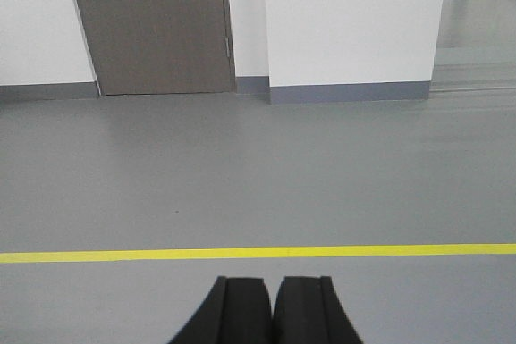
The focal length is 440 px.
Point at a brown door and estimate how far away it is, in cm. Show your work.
Pixel: (156, 45)
Endpoints: (88, 47), (232, 45)
Apparent size = sqrt((232 - 88)**2 + (47 - 45)**2) = 144 px
Physical size ~ 90.2 cm
Distance from the camera = focal length * physical size / apparent size = 440 * 90.2 / 144 = 275.6 cm
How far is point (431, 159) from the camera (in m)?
2.002
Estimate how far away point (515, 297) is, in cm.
128.1
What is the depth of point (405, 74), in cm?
258.5
